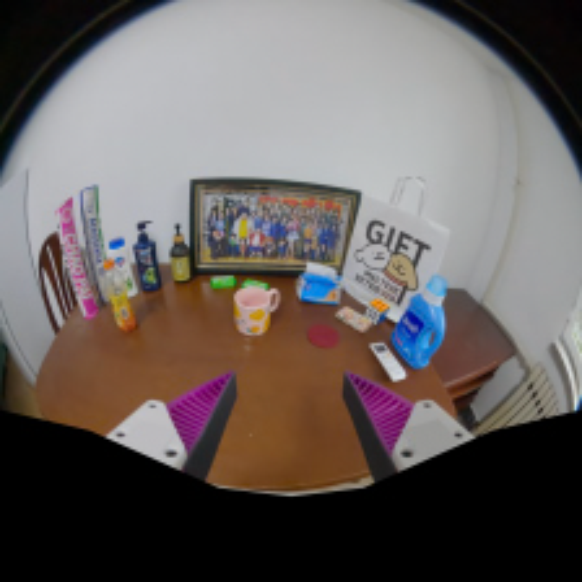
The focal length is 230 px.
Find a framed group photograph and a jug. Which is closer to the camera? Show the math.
Framed group photograph: at (274, 224), depth ≈ 78.9 cm
Jug: at (419, 320), depth ≈ 51.5 cm
Comparison: 51.5 < 78.9
Closer to the camera: jug
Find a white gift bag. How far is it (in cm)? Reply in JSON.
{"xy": [396, 248], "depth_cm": 62.8}
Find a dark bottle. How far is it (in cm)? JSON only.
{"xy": [149, 258], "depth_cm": 61.3}
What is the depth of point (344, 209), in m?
0.814
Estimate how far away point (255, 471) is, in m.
0.293
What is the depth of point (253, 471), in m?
0.293
